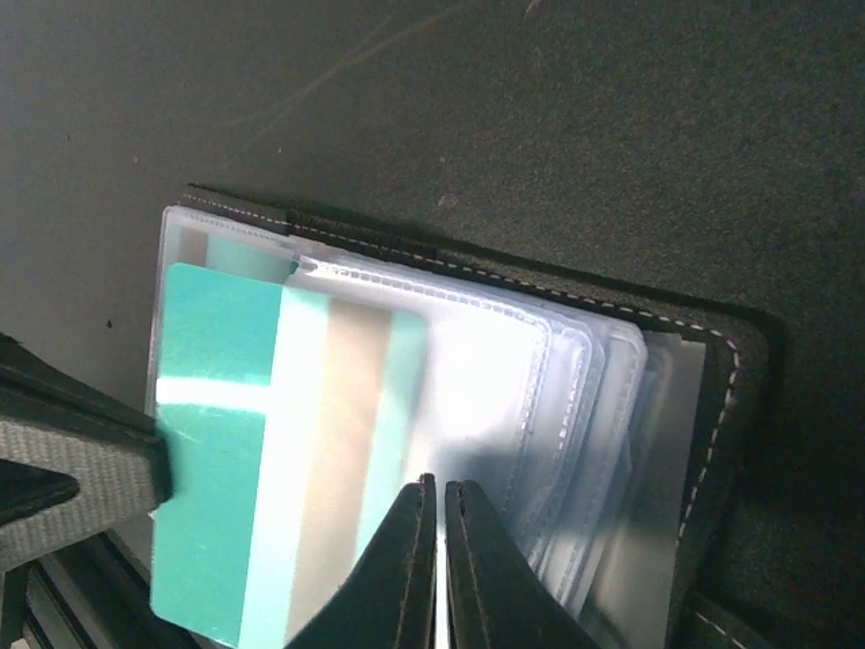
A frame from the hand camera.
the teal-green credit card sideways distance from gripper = Left by 1.2 inches.
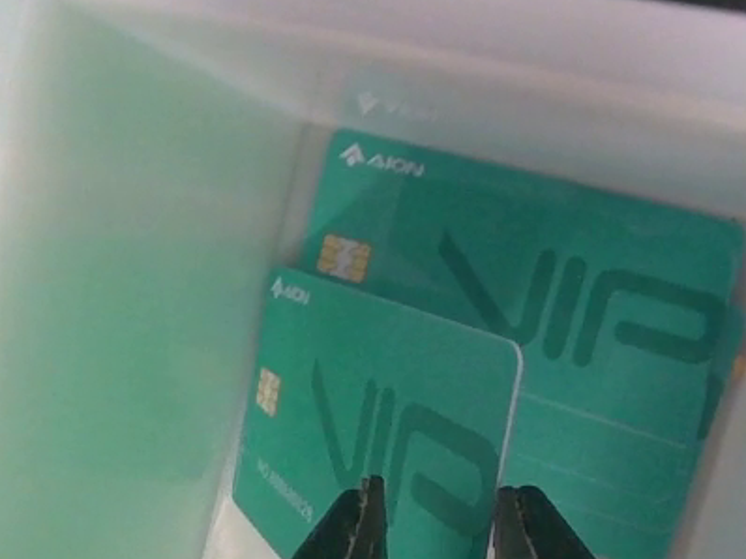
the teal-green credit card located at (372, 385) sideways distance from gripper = Left by 0.5 inches.
